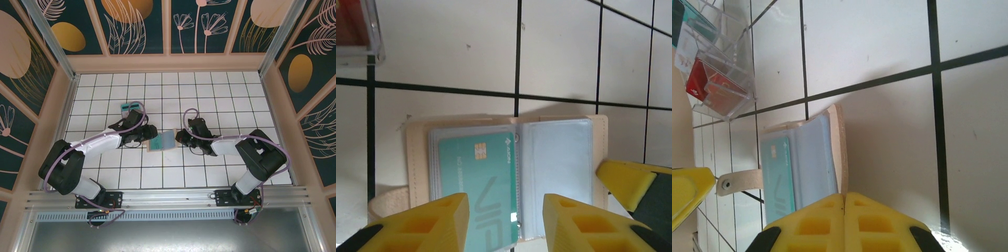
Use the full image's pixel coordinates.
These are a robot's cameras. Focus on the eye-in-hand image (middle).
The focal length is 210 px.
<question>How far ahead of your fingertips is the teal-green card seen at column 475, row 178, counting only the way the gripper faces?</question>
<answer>The teal-green card seen at column 475, row 178: 4.4 centimeters.</answer>
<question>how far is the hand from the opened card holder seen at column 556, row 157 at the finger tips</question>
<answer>It measures 8.5 centimeters.</answer>
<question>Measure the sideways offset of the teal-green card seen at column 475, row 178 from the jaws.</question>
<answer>Just about 2.1 centimeters to the left.</answer>
